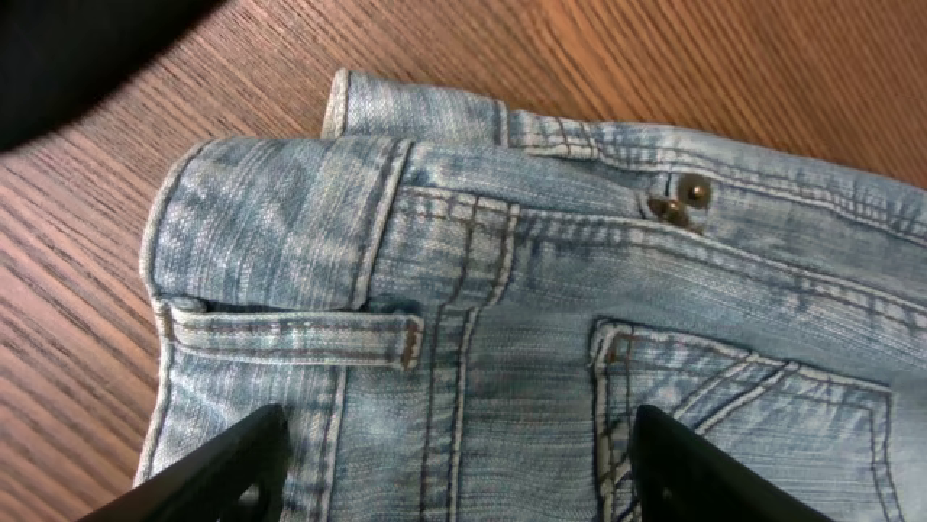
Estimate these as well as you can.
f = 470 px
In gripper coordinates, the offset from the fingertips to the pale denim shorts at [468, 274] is 0.002 metres to the right, 0.026 metres up and 0.017 metres forward.
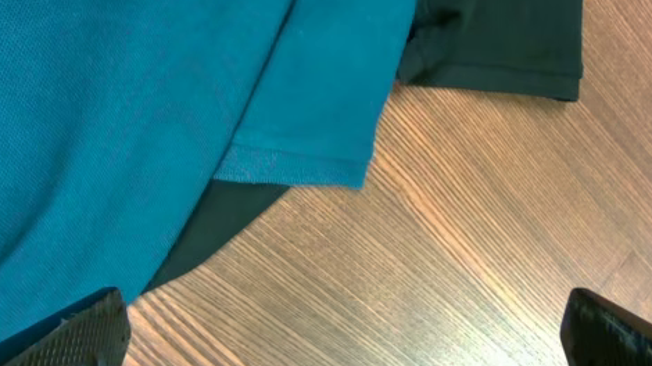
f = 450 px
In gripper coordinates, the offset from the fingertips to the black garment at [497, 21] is 0.087 metres to the right, 0.025 metres up and 0.200 metres forward.
